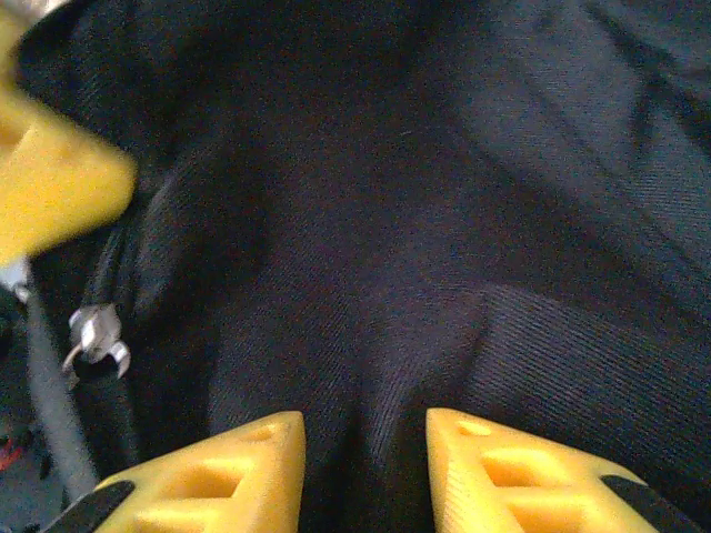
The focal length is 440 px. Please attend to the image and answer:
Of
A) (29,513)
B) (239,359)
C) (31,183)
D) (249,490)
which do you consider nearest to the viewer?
(249,490)

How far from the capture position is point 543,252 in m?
0.12

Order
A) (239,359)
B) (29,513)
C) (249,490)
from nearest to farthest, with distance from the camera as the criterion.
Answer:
(249,490), (239,359), (29,513)

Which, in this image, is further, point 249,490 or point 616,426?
point 616,426

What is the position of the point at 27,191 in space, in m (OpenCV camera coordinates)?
(-0.071, -0.016, 0.091)

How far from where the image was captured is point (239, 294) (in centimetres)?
12.4

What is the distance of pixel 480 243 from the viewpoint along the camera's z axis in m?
0.12

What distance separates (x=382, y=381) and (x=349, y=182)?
66 millimetres

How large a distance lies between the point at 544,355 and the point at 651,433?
1.02 inches

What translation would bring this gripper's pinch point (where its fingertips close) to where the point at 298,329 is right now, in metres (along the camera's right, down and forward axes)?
(-0.018, -0.019, 0.024)

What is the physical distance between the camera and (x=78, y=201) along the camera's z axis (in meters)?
0.10

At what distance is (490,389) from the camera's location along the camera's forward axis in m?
0.10

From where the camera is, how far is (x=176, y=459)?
70 mm

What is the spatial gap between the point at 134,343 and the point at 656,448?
0.411 ft

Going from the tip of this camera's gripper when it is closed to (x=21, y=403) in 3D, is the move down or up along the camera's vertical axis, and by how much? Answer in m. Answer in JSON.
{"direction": "down", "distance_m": 0.051}

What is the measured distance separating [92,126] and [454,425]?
4.66 inches

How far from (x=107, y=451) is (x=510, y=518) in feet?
0.31

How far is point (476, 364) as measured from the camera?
0.340 ft

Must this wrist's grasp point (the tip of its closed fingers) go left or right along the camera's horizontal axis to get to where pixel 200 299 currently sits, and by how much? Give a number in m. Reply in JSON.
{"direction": "left", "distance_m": 0.046}

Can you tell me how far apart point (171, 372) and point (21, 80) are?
82mm

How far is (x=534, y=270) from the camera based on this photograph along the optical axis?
114 millimetres

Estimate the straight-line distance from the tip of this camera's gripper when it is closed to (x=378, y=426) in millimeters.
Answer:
8

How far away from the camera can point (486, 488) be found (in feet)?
0.20

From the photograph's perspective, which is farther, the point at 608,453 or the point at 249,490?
the point at 608,453

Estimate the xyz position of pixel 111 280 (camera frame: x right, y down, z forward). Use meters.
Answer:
(-0.066, 0.004, 0.115)

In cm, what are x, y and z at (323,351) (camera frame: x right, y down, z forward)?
(-0.9, 2.3, 11.5)

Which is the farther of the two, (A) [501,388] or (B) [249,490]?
(A) [501,388]
